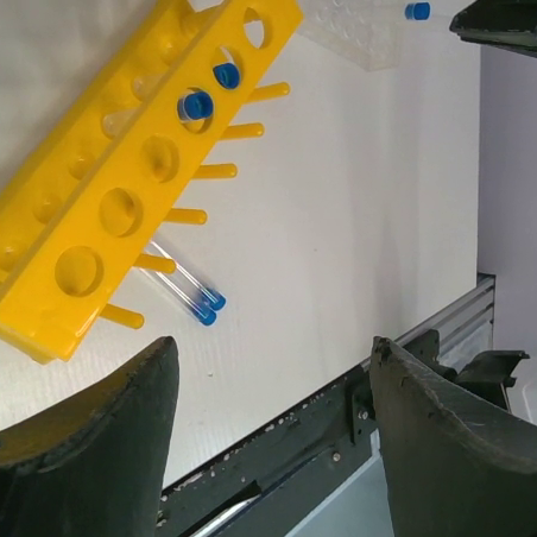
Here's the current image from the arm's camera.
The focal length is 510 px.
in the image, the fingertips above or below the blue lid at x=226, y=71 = Below
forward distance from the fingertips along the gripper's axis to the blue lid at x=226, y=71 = 17 centimeters
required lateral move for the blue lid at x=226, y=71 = Left
